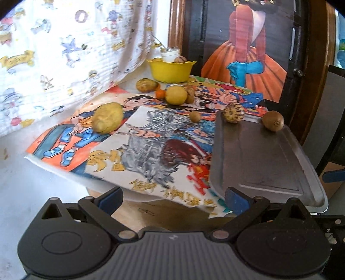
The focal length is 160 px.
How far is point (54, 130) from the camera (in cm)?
26.3
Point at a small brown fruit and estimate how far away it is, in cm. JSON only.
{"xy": [195, 116], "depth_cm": 33.6}
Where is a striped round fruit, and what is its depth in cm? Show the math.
Position in the image: (233, 112)
Opposite edges: (229, 103), (238, 122)
Span in the image = sqrt((238 - 229)^2 + (122 - 103)^2) = 21 px
Actual span: about 4.8 cm
Depth = focal length * actual span / span in the image = 160 * 4.8 / 21 = 36.6 cm
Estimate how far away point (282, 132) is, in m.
0.34
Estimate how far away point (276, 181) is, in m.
0.21
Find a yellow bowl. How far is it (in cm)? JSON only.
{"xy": [171, 70], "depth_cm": 58.2}
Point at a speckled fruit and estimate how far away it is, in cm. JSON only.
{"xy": [147, 85], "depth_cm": 49.1}
